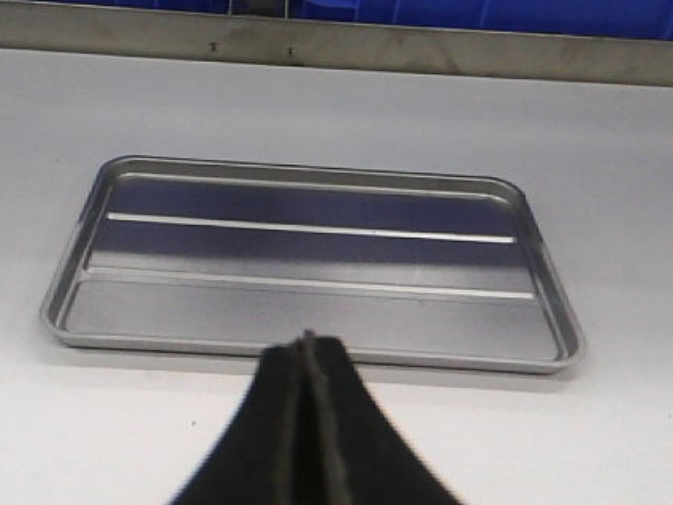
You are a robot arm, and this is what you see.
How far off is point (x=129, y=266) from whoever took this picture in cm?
That's 37.4cm.
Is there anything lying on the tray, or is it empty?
The tray is empty.
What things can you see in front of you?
I can see a metal tray, a white table, a metal rail, some blue objects at the back and my dark gripper.
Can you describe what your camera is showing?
A shallow, rectangular silver tray sits on a white surface beyond the dark, blurry tip of my gripper, with a metal rail and blue objects along the far edge.
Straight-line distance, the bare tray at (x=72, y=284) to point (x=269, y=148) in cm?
About 16.6cm apart.
